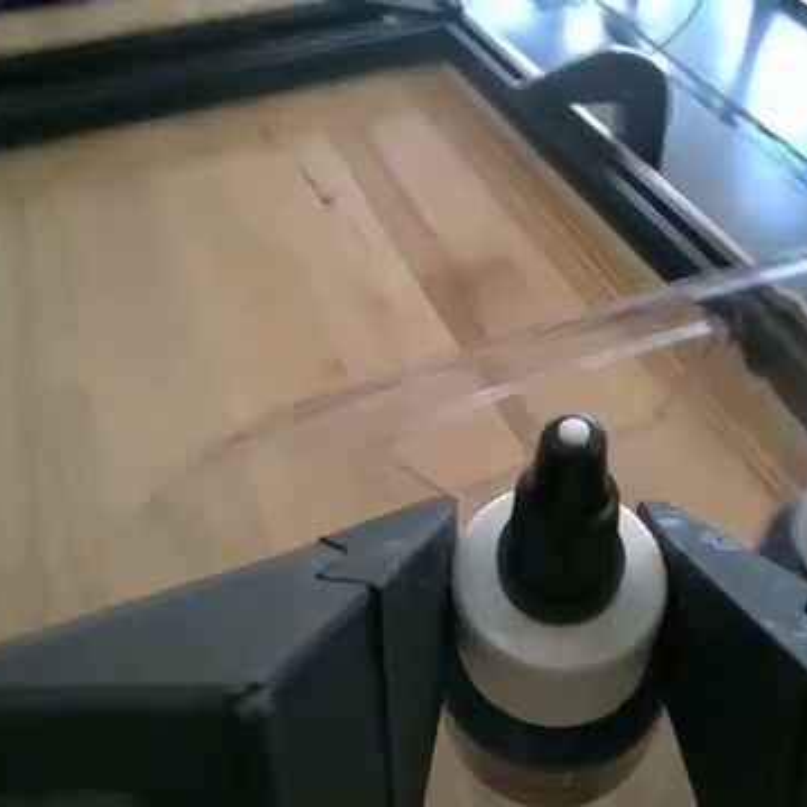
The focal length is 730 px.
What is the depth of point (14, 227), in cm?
33.2
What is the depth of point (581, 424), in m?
0.078
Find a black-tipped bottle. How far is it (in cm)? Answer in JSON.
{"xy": [557, 559], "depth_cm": 8.1}
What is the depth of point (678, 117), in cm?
208.2
